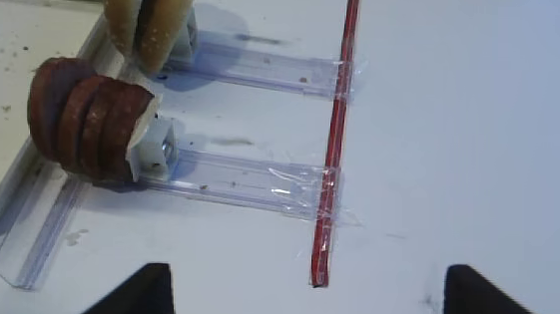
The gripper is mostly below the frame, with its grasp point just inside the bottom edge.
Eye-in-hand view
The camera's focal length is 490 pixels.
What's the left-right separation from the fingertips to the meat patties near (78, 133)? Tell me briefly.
Should be 5.1 in to the left.
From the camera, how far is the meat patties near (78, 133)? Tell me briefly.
Estimated at 11.0 in.
